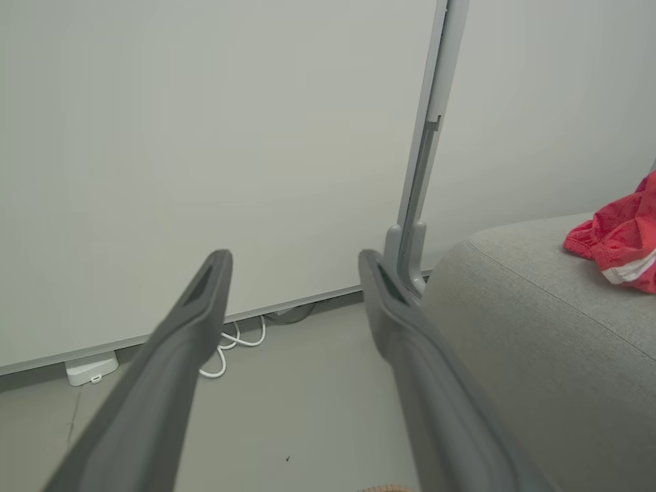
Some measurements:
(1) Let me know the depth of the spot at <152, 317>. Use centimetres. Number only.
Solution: 66
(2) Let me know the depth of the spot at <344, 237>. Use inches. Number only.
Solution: 31
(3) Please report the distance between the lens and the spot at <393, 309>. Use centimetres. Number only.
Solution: 8
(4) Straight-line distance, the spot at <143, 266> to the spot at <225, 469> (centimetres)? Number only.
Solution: 38
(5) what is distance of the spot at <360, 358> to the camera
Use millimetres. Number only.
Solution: 777
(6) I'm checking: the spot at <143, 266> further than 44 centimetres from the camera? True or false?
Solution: True.
